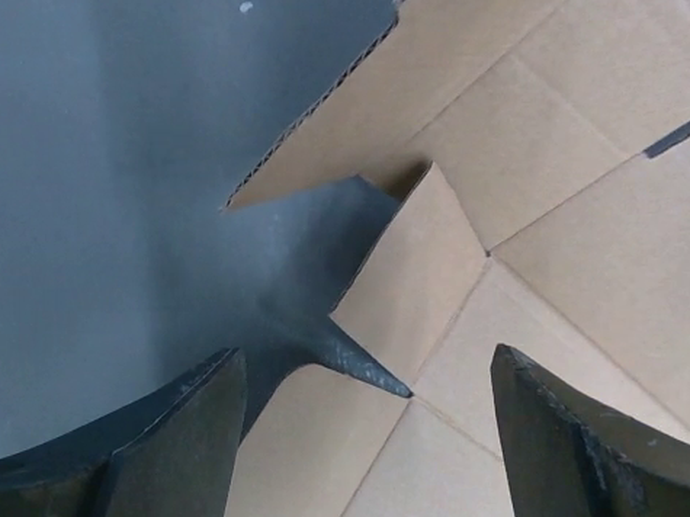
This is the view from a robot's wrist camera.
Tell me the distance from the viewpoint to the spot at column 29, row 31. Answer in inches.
About 6.0 inches.

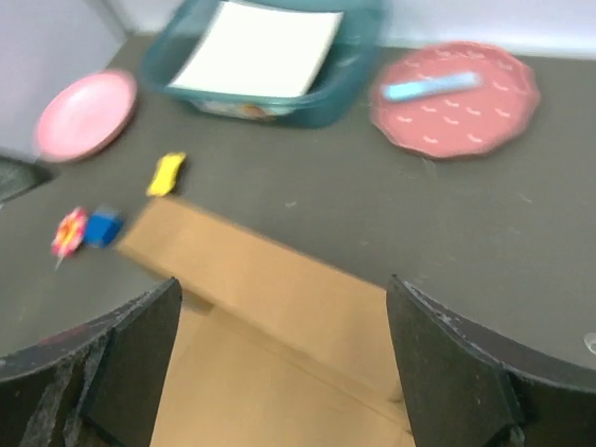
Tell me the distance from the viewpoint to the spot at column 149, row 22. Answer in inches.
About 34.1 inches.

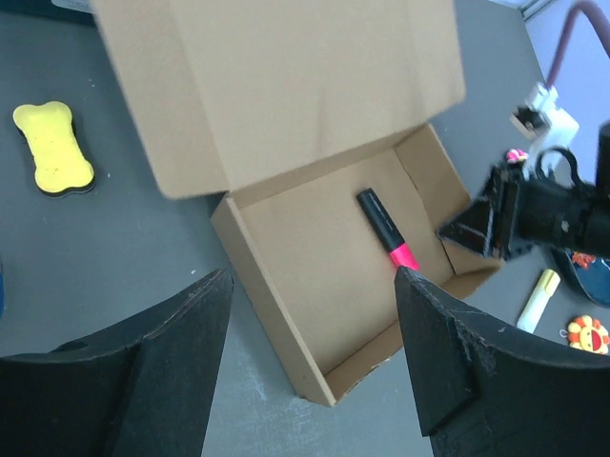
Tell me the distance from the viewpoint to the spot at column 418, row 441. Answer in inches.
About 15.0 inches.

